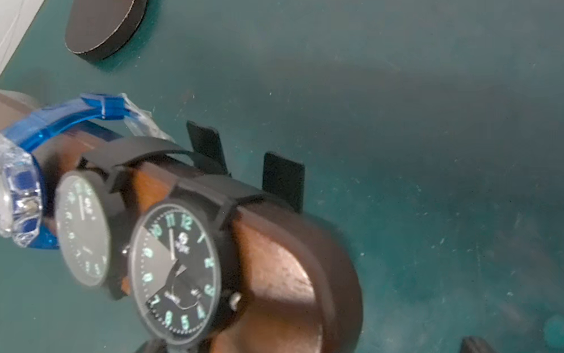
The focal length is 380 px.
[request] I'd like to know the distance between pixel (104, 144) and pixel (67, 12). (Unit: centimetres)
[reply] 56.7 centimetres
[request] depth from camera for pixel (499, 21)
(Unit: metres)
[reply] 0.259 metres
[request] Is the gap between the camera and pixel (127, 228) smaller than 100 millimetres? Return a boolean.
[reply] false
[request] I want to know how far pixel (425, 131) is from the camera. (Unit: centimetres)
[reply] 26.1 centimetres
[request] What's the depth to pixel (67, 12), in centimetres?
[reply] 59.8 centimetres
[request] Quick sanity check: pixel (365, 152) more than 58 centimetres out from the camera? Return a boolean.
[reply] false
